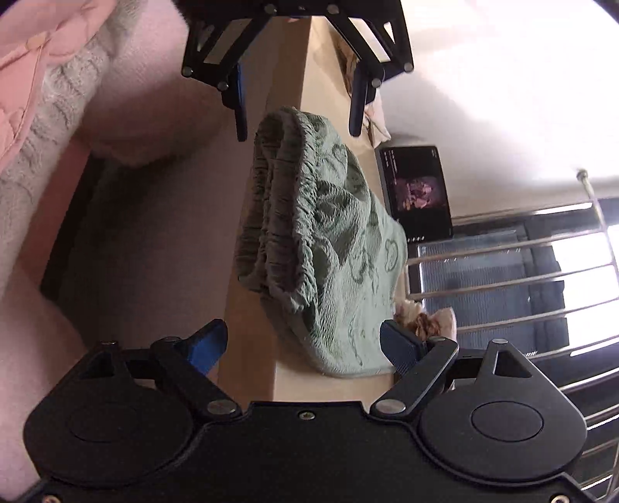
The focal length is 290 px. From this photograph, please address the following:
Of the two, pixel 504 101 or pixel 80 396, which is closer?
pixel 80 396

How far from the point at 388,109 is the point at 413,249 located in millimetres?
531

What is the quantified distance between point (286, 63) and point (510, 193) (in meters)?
1.059

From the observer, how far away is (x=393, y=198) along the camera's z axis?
76.4 cm

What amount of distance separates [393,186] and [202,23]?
718 mm

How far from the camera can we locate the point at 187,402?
0.057m

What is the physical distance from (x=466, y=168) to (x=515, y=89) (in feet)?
1.193

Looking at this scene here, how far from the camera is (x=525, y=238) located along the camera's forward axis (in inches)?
34.45

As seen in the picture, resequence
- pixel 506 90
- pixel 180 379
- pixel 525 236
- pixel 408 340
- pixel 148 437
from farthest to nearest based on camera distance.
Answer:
1. pixel 525 236
2. pixel 506 90
3. pixel 408 340
4. pixel 180 379
5. pixel 148 437

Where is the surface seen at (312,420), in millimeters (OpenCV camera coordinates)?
(1, 34, 54)

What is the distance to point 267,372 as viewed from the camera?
0.508 ft

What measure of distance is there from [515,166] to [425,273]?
0.525 m

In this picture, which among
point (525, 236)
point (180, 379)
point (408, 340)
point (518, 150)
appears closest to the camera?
point (180, 379)

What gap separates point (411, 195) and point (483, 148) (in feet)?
1.059

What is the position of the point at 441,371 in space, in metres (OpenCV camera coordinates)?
(0.037, 0.032, 0.070)

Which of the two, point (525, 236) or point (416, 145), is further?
point (525, 236)

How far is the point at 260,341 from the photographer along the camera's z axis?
0.532 feet

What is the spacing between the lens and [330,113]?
1.135 feet

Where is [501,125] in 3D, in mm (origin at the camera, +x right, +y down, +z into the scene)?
(577, -391, 649)

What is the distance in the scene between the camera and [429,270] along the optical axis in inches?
38.82

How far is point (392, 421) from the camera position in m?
0.052

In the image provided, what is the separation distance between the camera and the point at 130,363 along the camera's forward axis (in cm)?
7.1

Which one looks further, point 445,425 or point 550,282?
point 550,282
